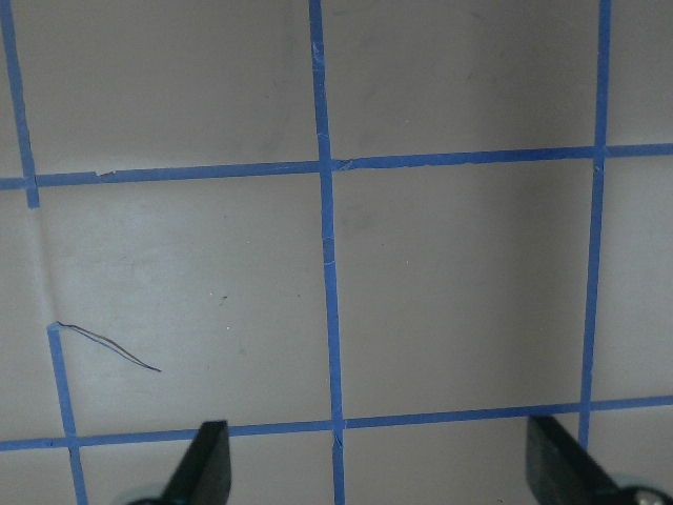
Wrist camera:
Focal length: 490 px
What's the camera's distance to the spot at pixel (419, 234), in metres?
0.429

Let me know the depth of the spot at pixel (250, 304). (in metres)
0.433

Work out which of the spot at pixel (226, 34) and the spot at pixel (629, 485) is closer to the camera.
spot at pixel (226, 34)

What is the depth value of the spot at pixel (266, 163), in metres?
0.411

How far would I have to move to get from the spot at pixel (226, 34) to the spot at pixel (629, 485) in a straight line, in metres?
0.571

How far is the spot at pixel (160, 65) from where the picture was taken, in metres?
0.391

